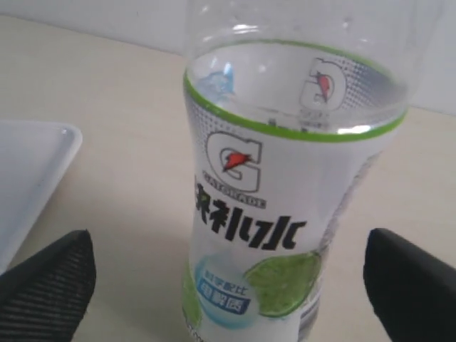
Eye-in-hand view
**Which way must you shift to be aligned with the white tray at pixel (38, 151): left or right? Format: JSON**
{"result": "left"}

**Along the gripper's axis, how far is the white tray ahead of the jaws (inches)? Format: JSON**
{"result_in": 7.4}

